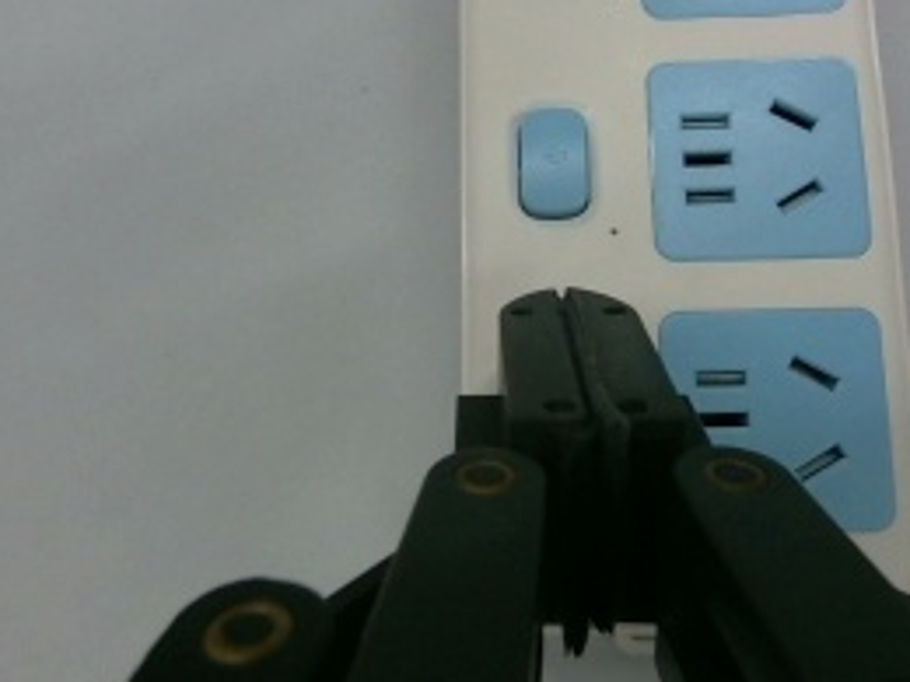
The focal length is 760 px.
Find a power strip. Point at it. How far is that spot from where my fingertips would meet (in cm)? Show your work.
Where the fingertips would meet: at (565, 351), depth: about 11.4 cm
Power strip: at (677, 166), depth: about 12.5 cm
Forward = object depth - fingertip depth = 12.5 - 11.4 = 1.1 cm
Right of the fingertips: about 1.9 cm
Down from the fingertips: about -3.0 cm
Total distance = sqrt(forward^2 + right^2 + down^2) = sqrt(1.1^2 + 1.9^2 + (-3.0)^2) = 3.7 cm
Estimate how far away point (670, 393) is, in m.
0.080
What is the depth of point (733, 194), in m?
0.123
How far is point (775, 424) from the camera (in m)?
0.117
